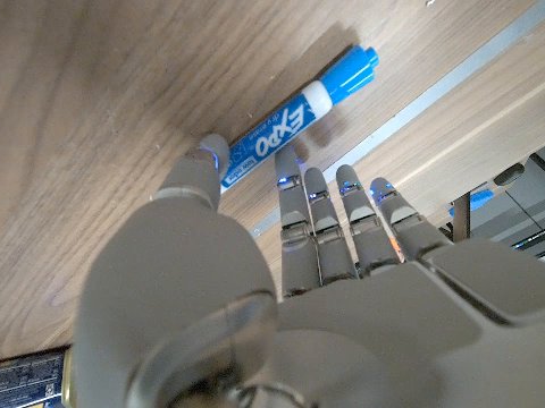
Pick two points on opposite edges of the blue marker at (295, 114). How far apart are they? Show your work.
Real size ≈ 1.4 cm
Edge pixels: (286, 103), (305, 126)
Size in the image = √((305 - 286)² + (126 - 103)²) = 30 px
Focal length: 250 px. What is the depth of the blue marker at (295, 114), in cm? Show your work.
Distance = focal length × real size / size in the image = 250 × 1.4 / 30 = 11.7 cm
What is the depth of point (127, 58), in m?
0.092
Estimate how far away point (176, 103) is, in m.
0.111
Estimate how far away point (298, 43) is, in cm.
11.1
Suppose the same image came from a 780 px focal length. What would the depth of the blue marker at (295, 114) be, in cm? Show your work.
Distance = focal length × real size / size in the image = 780 × 1.4 / 30 = 36.4 cm
